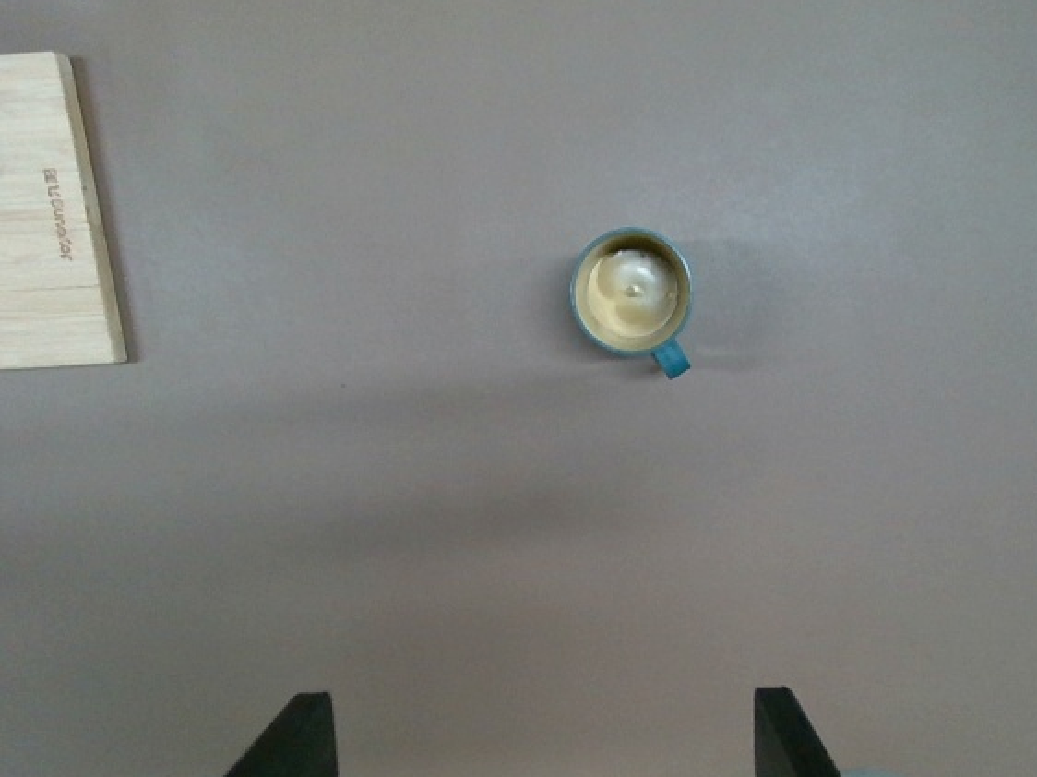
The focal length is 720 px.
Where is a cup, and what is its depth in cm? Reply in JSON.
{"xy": [630, 285], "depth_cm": 56.7}
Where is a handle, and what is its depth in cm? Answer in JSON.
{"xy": [670, 358], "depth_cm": 53.3}
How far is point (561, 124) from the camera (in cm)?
54.8
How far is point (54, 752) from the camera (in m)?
0.689
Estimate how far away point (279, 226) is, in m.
0.577
